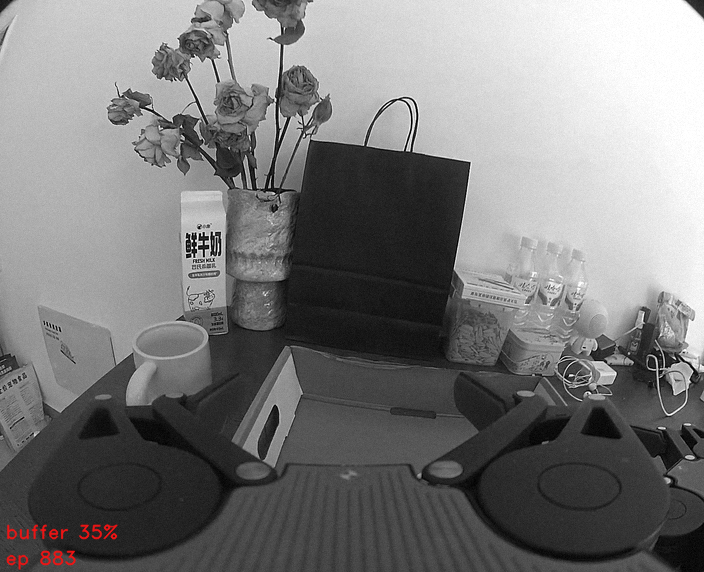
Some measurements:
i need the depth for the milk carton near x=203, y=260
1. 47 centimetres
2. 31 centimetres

1. 47 centimetres

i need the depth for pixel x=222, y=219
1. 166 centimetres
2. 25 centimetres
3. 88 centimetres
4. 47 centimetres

4. 47 centimetres

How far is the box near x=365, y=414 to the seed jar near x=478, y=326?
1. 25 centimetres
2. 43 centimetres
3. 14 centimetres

1. 25 centimetres

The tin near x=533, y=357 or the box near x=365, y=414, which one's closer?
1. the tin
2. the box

2. the box

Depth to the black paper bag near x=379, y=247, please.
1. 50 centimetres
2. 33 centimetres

1. 50 centimetres

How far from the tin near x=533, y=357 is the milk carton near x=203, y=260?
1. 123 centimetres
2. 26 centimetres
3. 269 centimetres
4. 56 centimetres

4. 56 centimetres

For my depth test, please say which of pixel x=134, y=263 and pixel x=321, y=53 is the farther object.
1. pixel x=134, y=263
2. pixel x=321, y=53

1. pixel x=134, y=263

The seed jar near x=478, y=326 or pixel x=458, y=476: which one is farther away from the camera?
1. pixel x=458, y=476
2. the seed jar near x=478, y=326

2. the seed jar near x=478, y=326

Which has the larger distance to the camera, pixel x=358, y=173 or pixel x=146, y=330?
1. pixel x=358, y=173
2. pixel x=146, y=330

1. pixel x=358, y=173

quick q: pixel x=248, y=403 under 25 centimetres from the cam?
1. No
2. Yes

1. No

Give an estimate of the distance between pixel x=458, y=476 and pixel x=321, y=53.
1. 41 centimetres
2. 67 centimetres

2. 67 centimetres

